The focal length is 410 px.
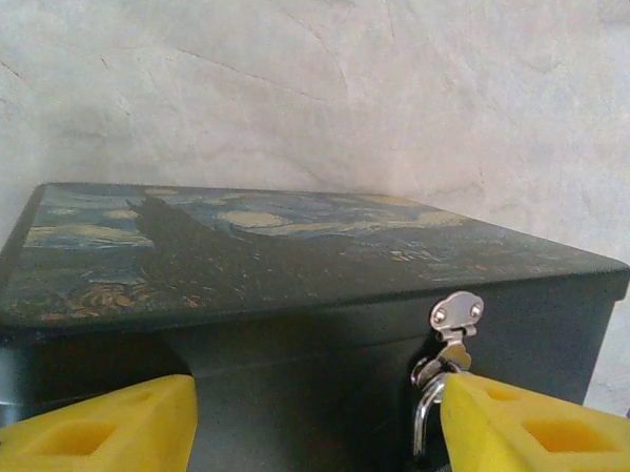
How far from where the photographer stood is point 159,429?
0.073 meters

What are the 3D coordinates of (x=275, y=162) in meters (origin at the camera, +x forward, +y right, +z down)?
(0.283, -0.027, -0.050)

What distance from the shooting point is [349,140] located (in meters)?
0.308

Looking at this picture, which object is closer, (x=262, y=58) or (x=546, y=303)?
(x=546, y=303)

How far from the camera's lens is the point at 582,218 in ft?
1.595

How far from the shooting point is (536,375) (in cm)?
18.0

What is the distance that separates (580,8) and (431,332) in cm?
42.4

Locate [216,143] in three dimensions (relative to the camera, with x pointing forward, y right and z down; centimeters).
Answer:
(26.1, -6.2, -5.8)

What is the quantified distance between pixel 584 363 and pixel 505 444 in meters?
0.166

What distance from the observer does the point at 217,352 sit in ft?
0.339

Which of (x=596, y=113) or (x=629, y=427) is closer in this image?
(x=629, y=427)

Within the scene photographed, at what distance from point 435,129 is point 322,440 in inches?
11.11

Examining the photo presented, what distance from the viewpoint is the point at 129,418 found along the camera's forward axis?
0.227 feet

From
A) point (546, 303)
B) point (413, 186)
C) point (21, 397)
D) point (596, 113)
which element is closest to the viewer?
point (21, 397)

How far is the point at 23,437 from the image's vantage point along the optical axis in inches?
2.51

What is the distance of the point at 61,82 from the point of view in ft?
0.705

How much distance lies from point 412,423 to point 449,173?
0.264 metres

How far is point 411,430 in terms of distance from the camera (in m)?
0.147

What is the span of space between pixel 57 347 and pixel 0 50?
19.2 cm

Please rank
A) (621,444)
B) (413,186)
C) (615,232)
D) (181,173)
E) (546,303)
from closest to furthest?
(621,444)
(546,303)
(181,173)
(413,186)
(615,232)

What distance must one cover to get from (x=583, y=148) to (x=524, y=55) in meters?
0.149

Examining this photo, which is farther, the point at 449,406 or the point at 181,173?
the point at 181,173

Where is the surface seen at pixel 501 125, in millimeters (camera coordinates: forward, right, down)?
(383, 173, -103)
